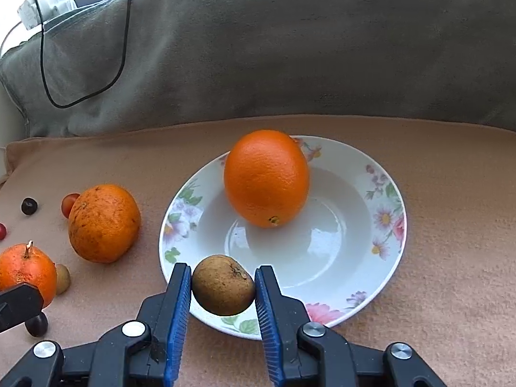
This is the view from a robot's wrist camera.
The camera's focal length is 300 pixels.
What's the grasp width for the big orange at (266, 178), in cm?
Roughly 6.2 cm.
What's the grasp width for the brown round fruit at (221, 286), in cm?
Roughly 2.6 cm.
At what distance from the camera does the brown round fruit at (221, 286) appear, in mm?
It's roughly 108 mm from the lens.
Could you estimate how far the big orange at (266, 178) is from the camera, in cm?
About 19.5 cm.
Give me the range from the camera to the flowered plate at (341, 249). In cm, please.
It's 19.6 cm away.
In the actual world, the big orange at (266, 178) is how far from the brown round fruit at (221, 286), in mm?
I'd say 103 mm.
